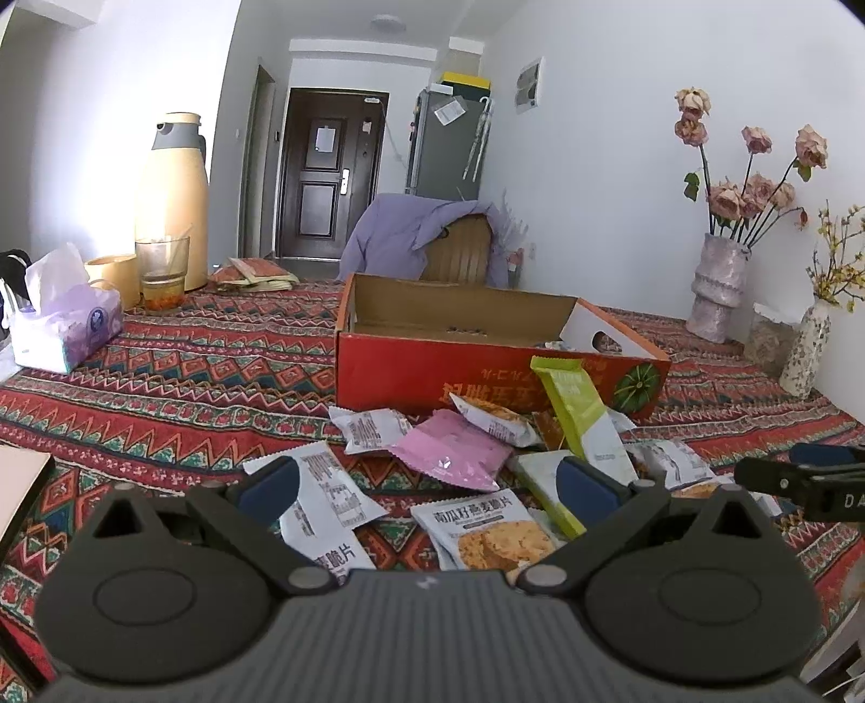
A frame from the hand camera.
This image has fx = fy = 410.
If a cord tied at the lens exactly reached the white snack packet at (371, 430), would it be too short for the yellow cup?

yes

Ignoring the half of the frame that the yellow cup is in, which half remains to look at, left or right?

right

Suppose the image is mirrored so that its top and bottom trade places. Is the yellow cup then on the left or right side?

left

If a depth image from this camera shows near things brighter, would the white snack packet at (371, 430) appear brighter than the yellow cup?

yes

